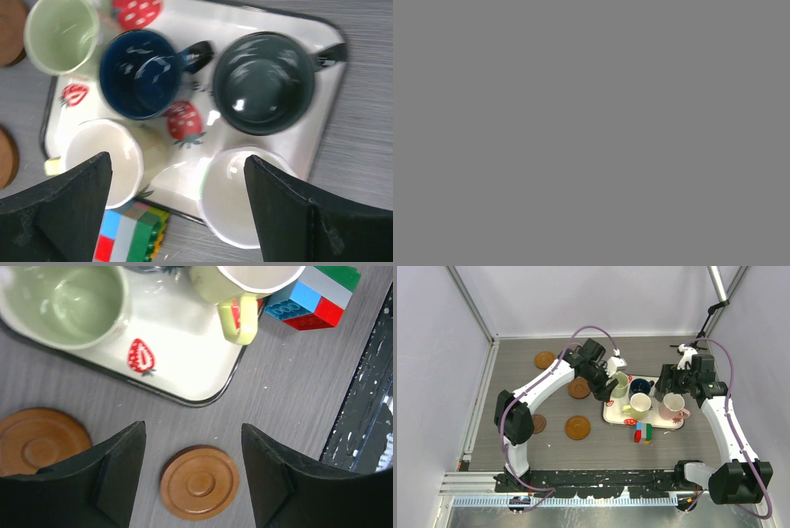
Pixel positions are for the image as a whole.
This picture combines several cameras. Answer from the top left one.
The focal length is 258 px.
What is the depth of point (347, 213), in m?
0.064
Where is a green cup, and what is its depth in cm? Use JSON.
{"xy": [61, 31], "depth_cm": 30.4}
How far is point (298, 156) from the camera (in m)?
0.298
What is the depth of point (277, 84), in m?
0.292
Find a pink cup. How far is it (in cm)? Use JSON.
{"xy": [233, 199], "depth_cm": 23.6}
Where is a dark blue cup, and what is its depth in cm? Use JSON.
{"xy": [142, 72], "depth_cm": 31.8}
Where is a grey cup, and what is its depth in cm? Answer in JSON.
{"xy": [263, 81], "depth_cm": 29.5}
